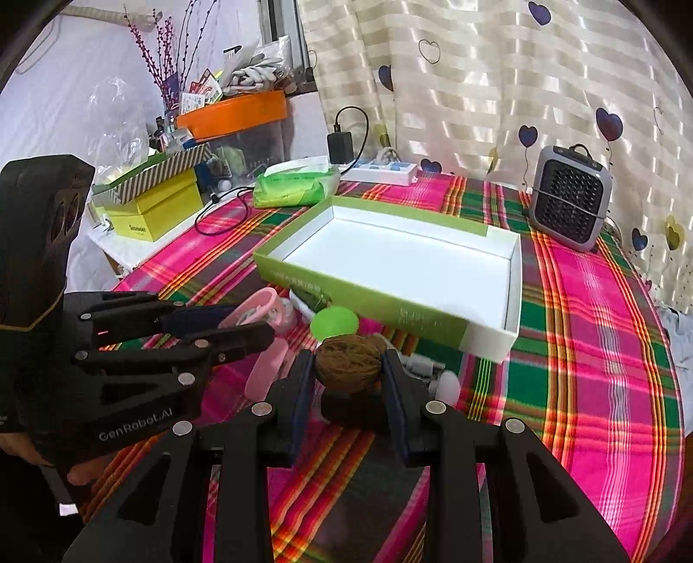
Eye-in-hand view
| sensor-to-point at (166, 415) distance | 7 centimetres |
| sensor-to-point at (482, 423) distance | 7 centimetres |
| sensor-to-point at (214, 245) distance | 35 centimetres |
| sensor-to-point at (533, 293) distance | 22 centimetres |
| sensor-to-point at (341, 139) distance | 47 centimetres |
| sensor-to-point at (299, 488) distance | 12 centimetres |
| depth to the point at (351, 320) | 18 centimetres |
